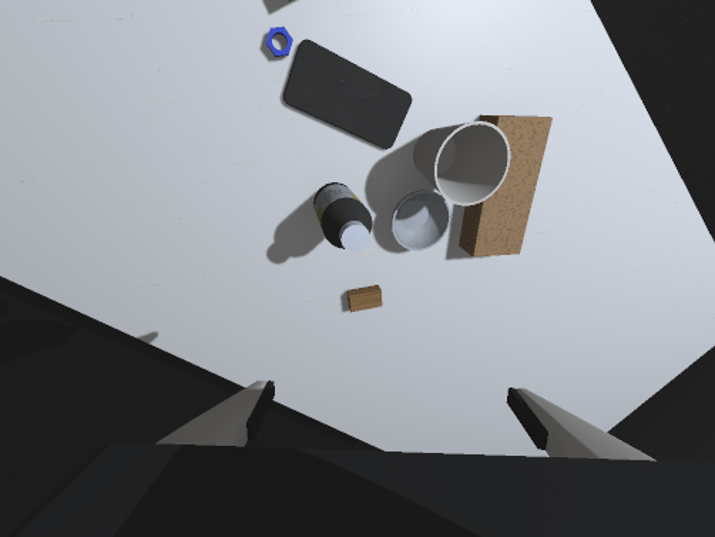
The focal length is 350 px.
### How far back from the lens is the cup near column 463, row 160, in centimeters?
47.1 cm.

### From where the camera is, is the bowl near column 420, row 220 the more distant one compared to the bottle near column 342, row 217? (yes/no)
Yes.

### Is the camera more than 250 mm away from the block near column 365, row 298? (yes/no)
Yes.

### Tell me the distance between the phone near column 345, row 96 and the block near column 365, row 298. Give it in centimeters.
28.0 cm.

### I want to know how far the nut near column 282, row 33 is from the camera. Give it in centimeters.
37.7 cm.

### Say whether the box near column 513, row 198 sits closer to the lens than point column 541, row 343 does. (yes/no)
Yes.

